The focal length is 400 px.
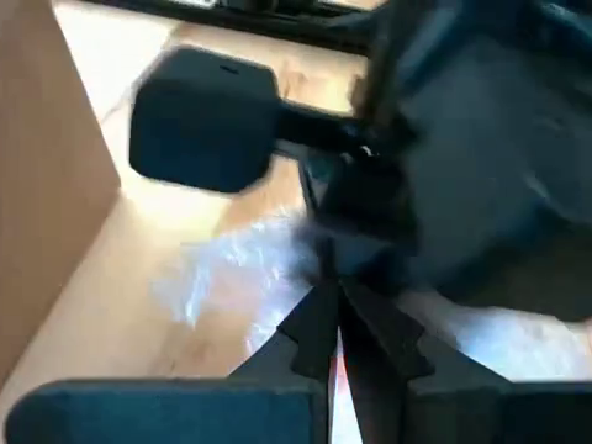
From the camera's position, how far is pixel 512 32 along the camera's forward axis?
108mm

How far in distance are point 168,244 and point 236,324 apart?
0.283ft

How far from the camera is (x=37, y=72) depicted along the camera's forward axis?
0.214m

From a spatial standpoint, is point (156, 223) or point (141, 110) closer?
point (141, 110)

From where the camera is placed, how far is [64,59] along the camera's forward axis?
231 mm

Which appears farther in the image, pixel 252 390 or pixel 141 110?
pixel 141 110

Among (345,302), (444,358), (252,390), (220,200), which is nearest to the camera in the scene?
(252,390)

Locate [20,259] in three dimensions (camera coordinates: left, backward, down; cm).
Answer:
(15.7, -22.8, 2.1)

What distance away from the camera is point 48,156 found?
234 millimetres

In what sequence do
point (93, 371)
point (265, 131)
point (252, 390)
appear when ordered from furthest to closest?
point (93, 371) → point (265, 131) → point (252, 390)

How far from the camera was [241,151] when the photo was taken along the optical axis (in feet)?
0.416

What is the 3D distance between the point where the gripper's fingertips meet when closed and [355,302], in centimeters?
2.2

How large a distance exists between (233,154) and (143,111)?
0.029 metres

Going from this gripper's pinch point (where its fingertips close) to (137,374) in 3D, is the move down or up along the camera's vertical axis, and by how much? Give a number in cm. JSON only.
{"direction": "down", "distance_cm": 7.5}

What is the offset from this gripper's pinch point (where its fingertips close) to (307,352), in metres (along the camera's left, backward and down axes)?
(0.010, 0.045, 0.001)

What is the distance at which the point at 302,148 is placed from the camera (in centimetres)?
14.4

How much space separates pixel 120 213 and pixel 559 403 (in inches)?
13.17

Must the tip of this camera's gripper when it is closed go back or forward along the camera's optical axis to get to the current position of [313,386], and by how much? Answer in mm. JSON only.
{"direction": "back", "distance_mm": 74}

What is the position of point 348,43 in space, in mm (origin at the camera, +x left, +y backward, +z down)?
(-68, -514, -230)

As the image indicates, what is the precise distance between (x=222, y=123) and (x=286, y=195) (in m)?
0.236

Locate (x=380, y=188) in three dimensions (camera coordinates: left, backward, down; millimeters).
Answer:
(-31, -147, -13)

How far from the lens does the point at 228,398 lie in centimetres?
3.4

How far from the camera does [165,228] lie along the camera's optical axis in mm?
322

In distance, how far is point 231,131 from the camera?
0.124 m

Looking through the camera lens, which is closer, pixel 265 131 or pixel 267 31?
pixel 265 131

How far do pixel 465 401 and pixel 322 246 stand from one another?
0.116m

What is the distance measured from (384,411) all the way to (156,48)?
516 mm
